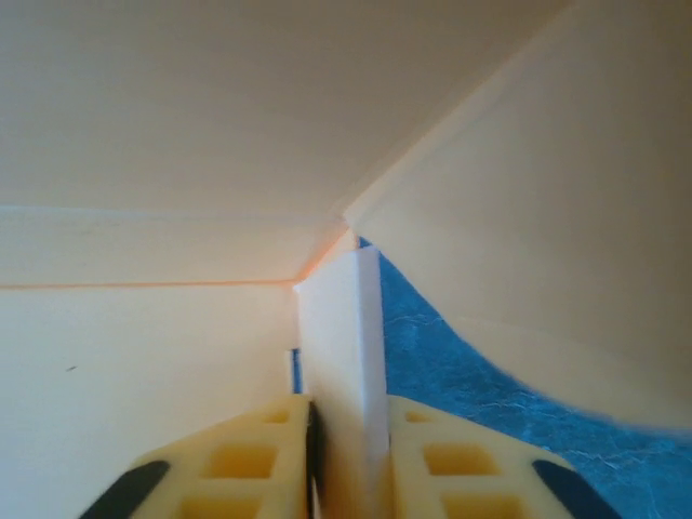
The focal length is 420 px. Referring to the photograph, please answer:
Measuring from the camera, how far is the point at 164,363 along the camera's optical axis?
12.2cm

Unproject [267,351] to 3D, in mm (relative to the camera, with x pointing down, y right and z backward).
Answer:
(30, -26, -132)

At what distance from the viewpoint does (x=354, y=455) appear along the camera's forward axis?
0.068 meters

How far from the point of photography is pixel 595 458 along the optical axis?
156mm

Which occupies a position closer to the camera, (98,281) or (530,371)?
(98,281)

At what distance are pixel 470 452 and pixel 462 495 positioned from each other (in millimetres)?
14

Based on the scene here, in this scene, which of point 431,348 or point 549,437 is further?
point 431,348

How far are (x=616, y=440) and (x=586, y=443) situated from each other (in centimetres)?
1.1

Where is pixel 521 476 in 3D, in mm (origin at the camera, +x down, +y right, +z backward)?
(31, 24, -59)

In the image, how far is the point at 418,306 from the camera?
0.681ft

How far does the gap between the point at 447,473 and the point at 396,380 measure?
122 millimetres

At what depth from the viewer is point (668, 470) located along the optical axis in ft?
0.489

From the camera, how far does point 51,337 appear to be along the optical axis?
114 mm

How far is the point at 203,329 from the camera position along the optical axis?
0.128 meters

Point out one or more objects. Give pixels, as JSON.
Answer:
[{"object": "wide box panel", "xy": [216, 130]}]

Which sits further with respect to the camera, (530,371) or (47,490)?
(530,371)

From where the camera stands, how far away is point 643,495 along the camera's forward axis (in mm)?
147

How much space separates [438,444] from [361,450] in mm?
14
